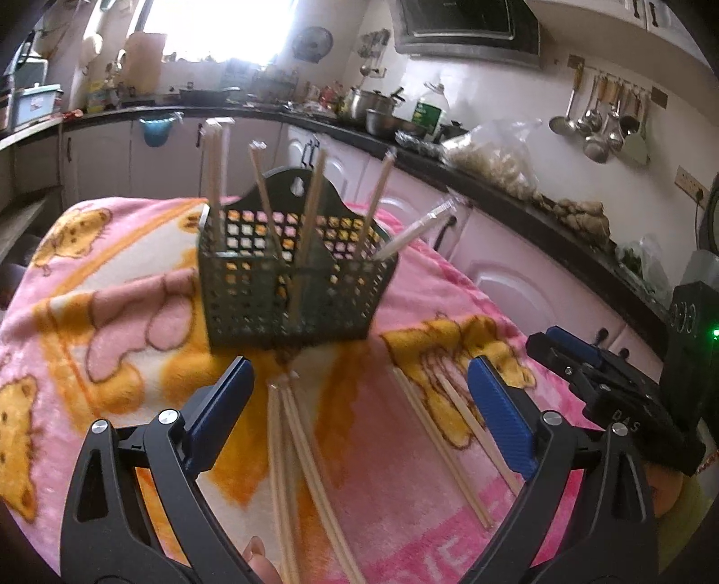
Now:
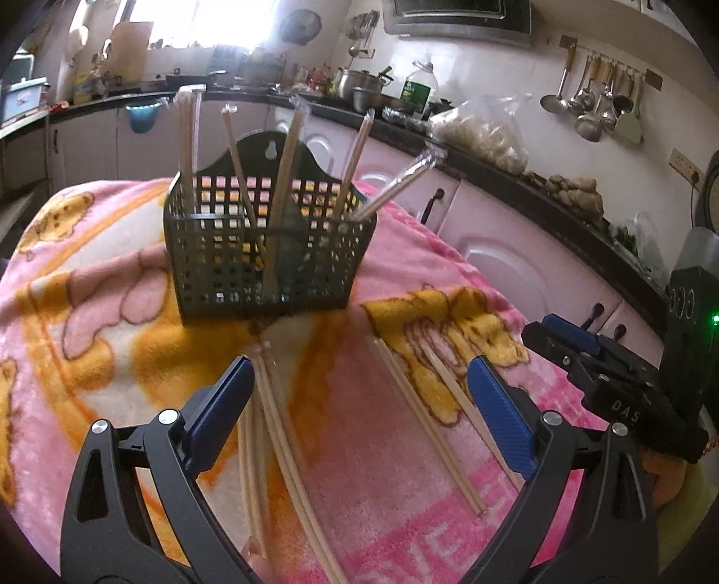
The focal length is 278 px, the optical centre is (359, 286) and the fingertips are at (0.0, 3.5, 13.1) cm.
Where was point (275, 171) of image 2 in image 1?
[301, 207]
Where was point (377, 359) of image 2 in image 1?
[396, 387]
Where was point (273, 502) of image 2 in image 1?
[303, 520]
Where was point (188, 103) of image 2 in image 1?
[217, 137]
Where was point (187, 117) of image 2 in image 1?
[216, 150]
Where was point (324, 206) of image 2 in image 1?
[346, 240]
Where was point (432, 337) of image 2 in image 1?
[446, 365]
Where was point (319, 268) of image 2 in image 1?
[342, 302]
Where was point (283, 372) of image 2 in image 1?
[310, 401]
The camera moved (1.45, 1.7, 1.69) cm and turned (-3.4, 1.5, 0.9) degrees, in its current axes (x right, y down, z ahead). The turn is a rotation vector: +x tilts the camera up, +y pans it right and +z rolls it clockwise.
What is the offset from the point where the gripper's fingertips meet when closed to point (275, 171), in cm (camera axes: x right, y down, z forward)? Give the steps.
Match in image 1: (301, 207)
Lens distortion: too large to triangulate
Depth by eye ≈ 24.3 cm
Right of the camera ≈ -8.1 cm
Down from the camera ≈ -11.1 cm
From the fingertips = (right, down, depth) − fingertips = (-8.1, -11.1, 24.3) − (0.0, 3.5, 13.1) = (-8.1, -14.6, 11.2) cm
Would closing now pinch that exact spot? no
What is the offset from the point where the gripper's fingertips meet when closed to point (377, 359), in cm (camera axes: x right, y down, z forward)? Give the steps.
Match in image 1: (396, 387)
Lens distortion: too large to triangulate
Depth by eye ≈ 25.9 cm
Right of the camera ≈ 1.8 cm
Down from the camera ≈ 6.9 cm
From the fingertips = (right, down, depth) − fingertips = (1.8, 6.9, 25.9) − (0.0, 3.5, 13.1) = (1.8, 3.4, 12.8) cm
Would closing now pinch that exact spot? no
